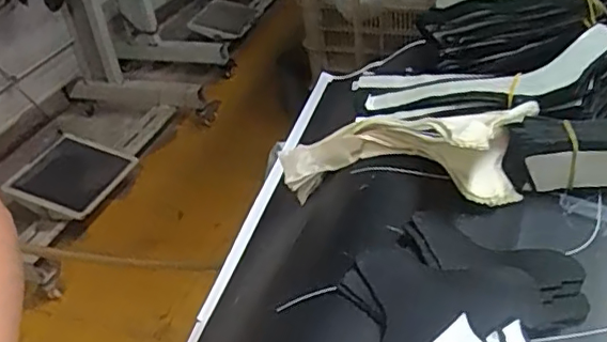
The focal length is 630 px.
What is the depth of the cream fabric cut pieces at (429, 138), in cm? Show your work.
Opposite edges: (285, 183), (539, 107)
Physical size ≈ 18.3 cm
Apparent size = √((539 - 285)² + (183 - 107)²) = 265 px
Distance = focal length × physical size / apparent size = 630 × 18.3 / 265 = 43.5 cm
